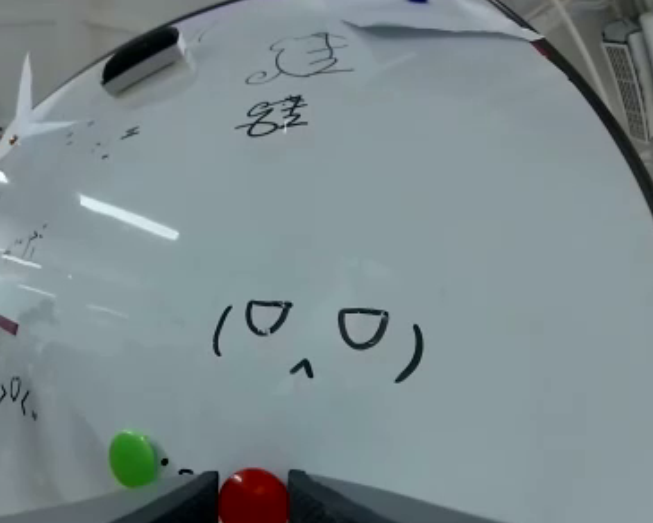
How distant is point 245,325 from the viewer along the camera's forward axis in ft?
0.379

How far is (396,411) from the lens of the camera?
0.311 ft

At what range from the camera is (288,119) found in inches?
7.24

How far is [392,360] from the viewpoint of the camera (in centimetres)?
10.5

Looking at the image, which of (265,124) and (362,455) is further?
(265,124)

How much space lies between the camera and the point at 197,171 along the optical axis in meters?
0.170

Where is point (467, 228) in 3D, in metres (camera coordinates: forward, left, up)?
(0.133, -0.068, 0.018)

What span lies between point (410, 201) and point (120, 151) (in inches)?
9.53

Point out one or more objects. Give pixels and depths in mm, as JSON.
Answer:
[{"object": "whiteboard", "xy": [492, 235], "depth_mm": 131}]

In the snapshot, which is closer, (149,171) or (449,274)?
(449,274)

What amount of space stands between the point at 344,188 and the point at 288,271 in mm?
55

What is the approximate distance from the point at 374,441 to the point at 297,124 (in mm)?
185

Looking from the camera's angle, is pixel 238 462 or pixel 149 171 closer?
pixel 238 462

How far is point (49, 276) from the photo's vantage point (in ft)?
0.480

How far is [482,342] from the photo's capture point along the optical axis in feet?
0.349

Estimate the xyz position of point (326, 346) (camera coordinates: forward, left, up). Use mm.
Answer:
(109, -1, -35)

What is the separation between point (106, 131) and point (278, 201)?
0.248m

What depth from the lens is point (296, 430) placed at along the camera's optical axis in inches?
3.63
